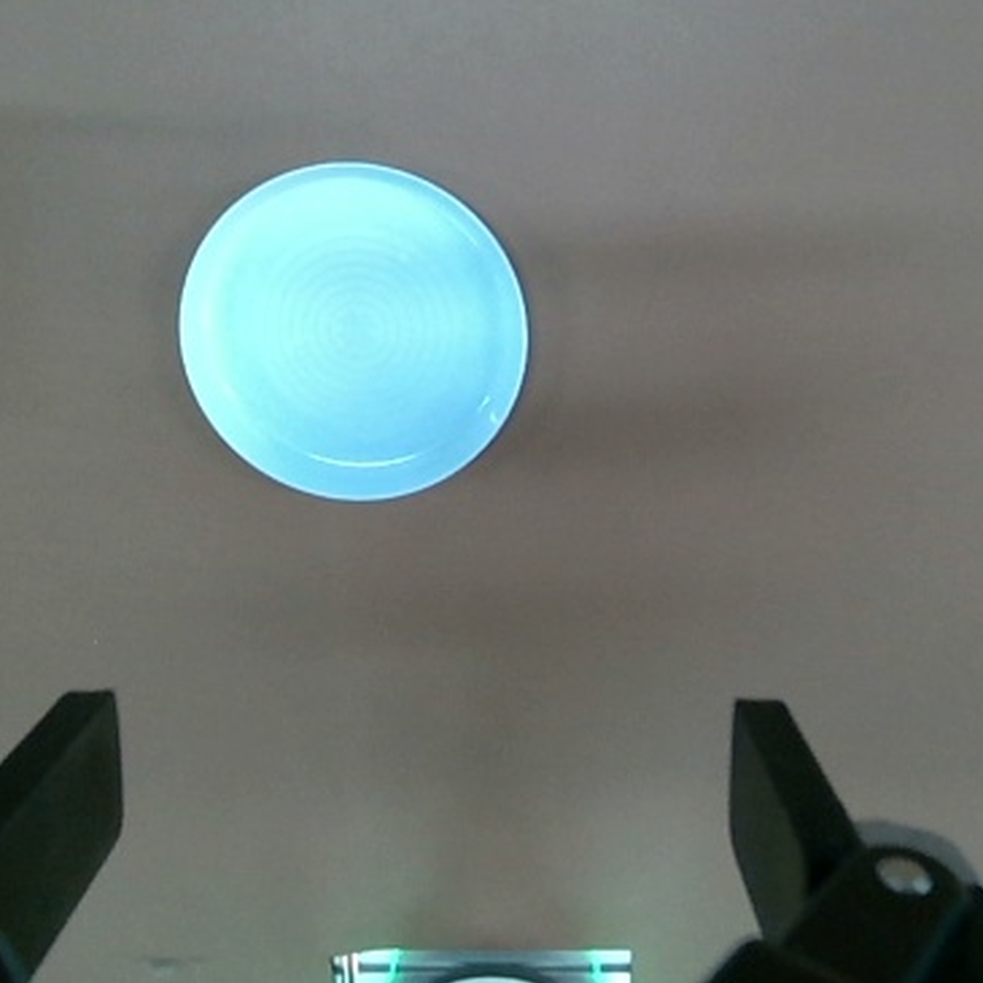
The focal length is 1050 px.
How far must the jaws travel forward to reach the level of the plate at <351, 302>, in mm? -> approximately 407 mm
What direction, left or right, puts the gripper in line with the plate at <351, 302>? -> left
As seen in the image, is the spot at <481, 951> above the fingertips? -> no
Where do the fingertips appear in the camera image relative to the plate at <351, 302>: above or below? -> below
